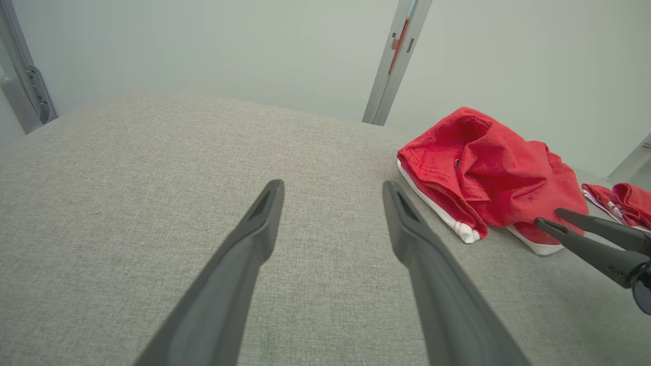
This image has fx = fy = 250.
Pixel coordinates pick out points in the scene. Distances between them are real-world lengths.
### What's the length of the vector from pixel (511, 41) to pixel (577, 40)?
approx 193 millimeters

### Please tell me the depth of pixel (113, 140) as seen from the camera.
It's roughly 276 millimeters from the lens.

### I need to know which is nearer the camera, pixel (577, 40) or pixel (346, 171).
The nearer one is pixel (346, 171).

### Checking: how far is pixel (77, 125) from my camera right now?
Pixel (77, 125) sits about 295 millimeters away.

### Is pixel (511, 41) out past 440 millimeters from the camera?
yes

### Is pixel (530, 256) nearer the camera than pixel (256, 351), or is it the reverse?
Closer: pixel (256, 351)

### how far is it pixel (77, 125) to pixel (346, 171)
The distance is about 338 millimeters.

